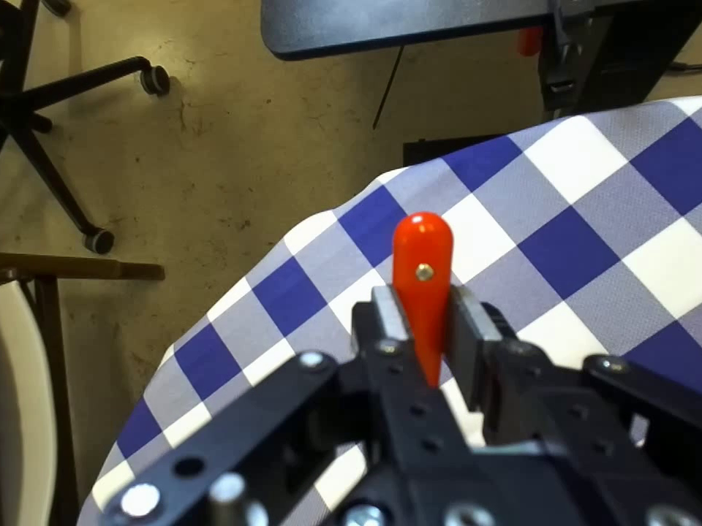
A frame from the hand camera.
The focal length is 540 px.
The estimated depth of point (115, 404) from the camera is 130.5 centimetres.
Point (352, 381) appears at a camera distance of 12.0 centimetres.
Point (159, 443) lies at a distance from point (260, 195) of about 89.1 centimetres.
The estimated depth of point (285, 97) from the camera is 124.2 centimetres.
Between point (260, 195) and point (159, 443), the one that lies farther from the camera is point (260, 195).
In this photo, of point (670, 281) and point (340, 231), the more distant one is point (340, 231).
